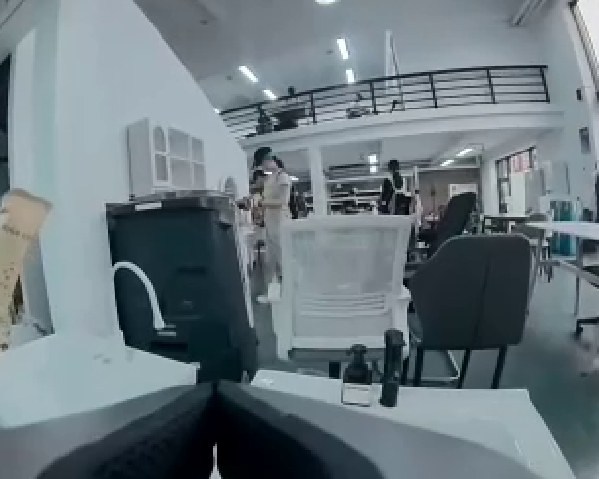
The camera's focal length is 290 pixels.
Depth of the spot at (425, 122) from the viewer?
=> roughly 5.461 metres
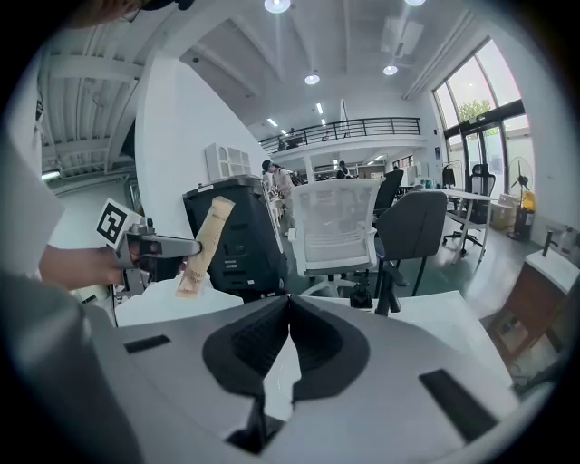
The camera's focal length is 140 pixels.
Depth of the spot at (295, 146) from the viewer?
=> roughly 5.231 metres
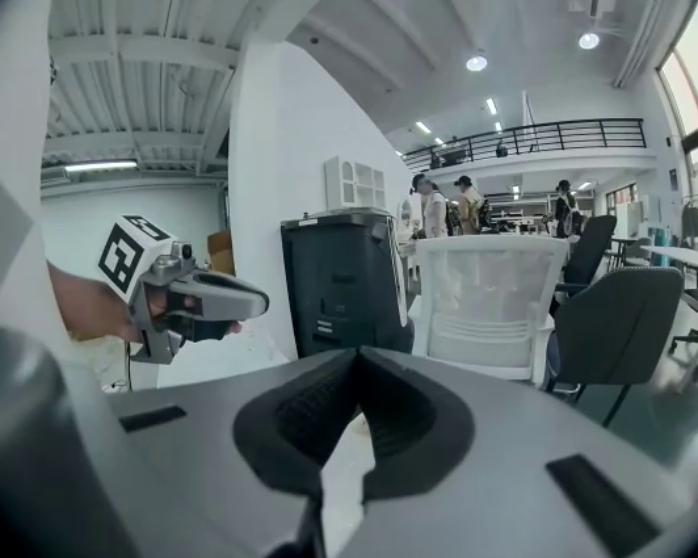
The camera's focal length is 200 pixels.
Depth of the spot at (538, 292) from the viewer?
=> roughly 0.458 metres
